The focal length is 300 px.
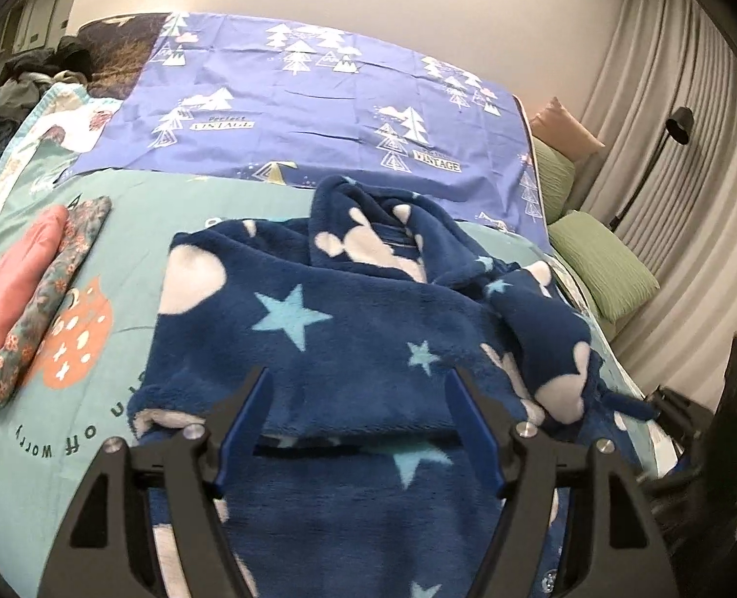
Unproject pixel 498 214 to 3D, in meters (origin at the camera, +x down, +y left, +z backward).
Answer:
(-0.253, -0.395, -0.821)

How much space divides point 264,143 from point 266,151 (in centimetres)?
3.4

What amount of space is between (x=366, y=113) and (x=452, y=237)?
60.6 centimetres

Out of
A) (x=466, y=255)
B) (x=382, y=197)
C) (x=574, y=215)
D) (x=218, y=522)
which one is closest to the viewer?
(x=218, y=522)

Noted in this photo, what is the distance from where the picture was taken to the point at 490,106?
3.076ft

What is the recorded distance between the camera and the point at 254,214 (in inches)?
12.74

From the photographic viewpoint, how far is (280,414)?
141 millimetres

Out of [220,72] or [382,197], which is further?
[220,72]

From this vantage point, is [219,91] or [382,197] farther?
[219,91]

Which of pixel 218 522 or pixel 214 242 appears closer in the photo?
pixel 218 522

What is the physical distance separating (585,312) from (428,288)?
676 mm

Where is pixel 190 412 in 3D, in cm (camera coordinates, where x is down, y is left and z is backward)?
(5.4, 8.3, -11.6)

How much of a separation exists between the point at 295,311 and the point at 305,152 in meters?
0.523

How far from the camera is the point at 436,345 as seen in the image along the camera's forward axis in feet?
0.682

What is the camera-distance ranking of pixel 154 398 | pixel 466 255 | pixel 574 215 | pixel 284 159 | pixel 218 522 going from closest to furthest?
pixel 218 522
pixel 154 398
pixel 466 255
pixel 284 159
pixel 574 215

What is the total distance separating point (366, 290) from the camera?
21.8 cm

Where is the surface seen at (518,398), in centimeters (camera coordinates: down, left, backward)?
(7.7, -11.7, -20.3)

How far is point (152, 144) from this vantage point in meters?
0.492

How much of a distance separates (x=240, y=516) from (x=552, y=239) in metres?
1.341

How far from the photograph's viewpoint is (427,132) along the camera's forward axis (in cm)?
80.5

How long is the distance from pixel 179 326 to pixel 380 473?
14.4 centimetres

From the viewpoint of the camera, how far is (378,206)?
0.360m

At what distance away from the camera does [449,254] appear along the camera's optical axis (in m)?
0.309
